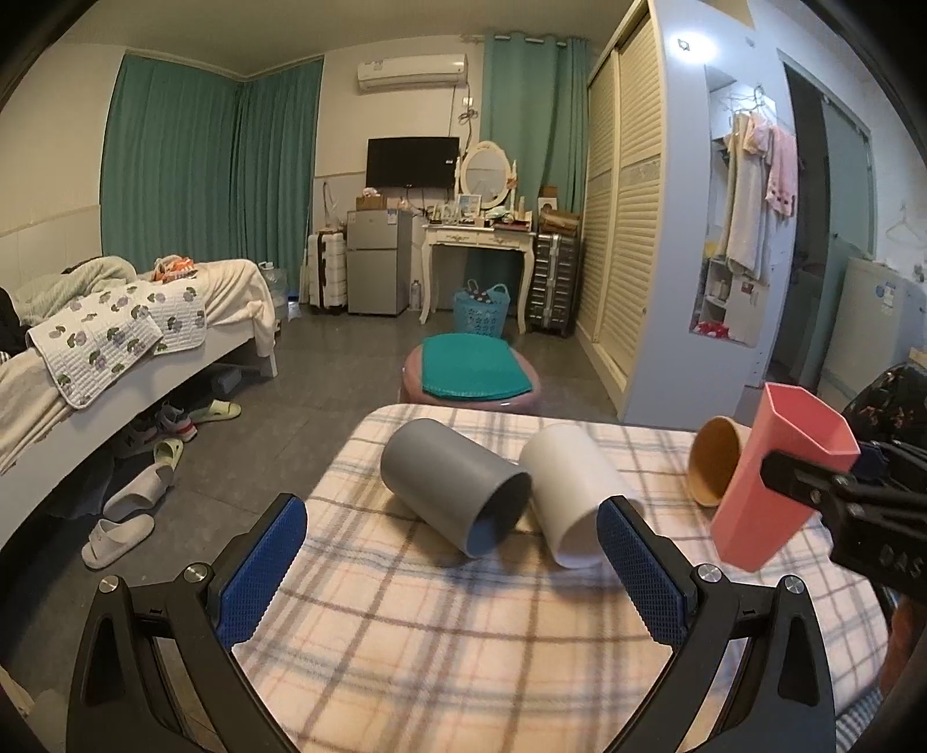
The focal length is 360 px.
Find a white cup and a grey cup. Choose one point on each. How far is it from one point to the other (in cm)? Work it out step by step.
White cup: pixel (573, 493), depth ≈ 21.5 cm
Grey cup: pixel (452, 486), depth ≈ 22.2 cm
Offset across the image ≈ 7.8 cm
Depth offset = 22.2 − 21.5 = 0.7 cm
Total distance = √(offset across the image² + depth offset²) = √(7.8² + 0.7²) = 7.8 cm
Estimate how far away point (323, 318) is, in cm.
262.0
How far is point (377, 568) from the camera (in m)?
0.23
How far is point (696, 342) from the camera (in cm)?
118.7
